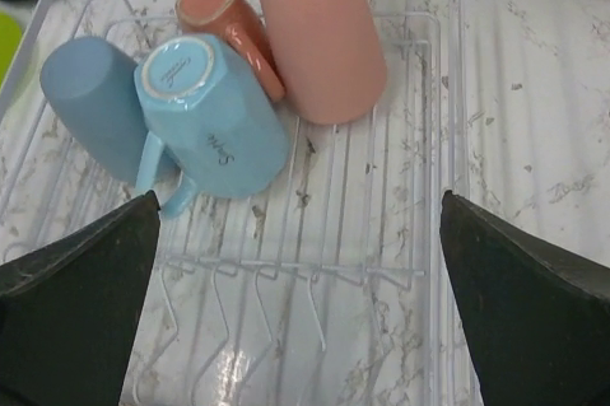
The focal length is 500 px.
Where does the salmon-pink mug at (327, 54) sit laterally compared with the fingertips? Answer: 1.8 centimeters to the right
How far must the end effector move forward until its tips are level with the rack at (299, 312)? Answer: About 5.4 centimeters
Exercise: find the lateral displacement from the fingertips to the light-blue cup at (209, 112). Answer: 5.2 centimeters to the left
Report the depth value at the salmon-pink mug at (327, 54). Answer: About 32.0 centimeters
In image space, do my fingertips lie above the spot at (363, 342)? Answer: Yes
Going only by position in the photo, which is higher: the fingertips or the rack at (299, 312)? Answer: The fingertips
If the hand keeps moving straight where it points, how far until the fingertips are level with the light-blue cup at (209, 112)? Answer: About 11.7 centimeters
